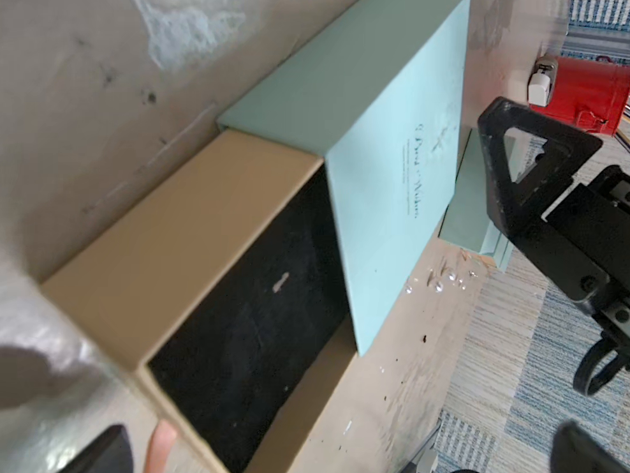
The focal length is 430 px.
Prompt: Can you see whether the pale earring @ (280, 283) or the surface at (1, 79) is farther from the camera?
Response: pale earring @ (280, 283)

Prompt: How far from the camera would you say the box @ (401, 125) is (m)?
Response: 0.122

Prompt: Would the surface at (388, 150) be farther from the viewpoint than the surface at (0, 186)? Reply YES or NO.
Response: YES

Prompt: Based on this photo, what's the distance between the surface at (213, 43) and the box @ (401, 125) (m)?
Response: 0.055

